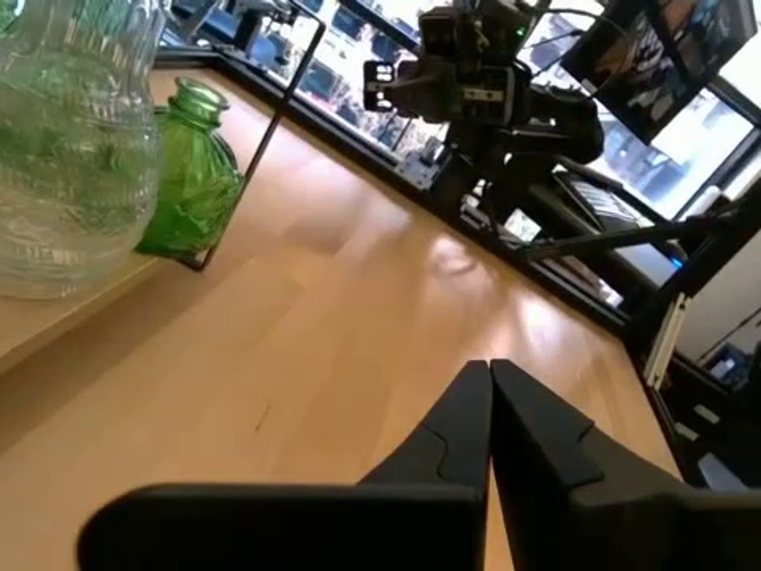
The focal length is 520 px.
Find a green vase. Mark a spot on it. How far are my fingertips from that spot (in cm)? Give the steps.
Where the fingertips would meet: pixel (485, 380), depth ≈ 11.0 cm
Green vase: pixel (202, 181), depth ≈ 25.4 cm
Ahead = object depth - fingertip depth = 25.4 - 11.0 = 14.4 cm
Right of the fingertips ≈ -12.7 cm
Down from the fingertips ≈ -7.3 cm
Total distance = √(ahead² + right² + down²) = √(14.4² + (-12.7)² + (-7.3)²) = 20.5 cm
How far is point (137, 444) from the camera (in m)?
0.224
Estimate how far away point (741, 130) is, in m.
3.649
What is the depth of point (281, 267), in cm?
39.7
